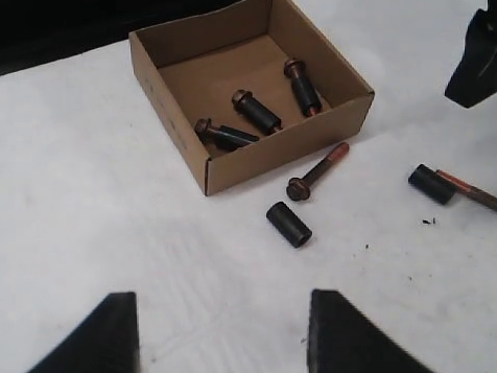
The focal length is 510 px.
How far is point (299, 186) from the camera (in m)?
0.395
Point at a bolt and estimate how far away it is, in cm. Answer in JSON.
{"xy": [298, 189], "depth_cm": 39.6}
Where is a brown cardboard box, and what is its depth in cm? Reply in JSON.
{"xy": [191, 62], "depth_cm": 48.7}
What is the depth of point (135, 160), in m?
0.425
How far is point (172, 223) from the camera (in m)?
0.393
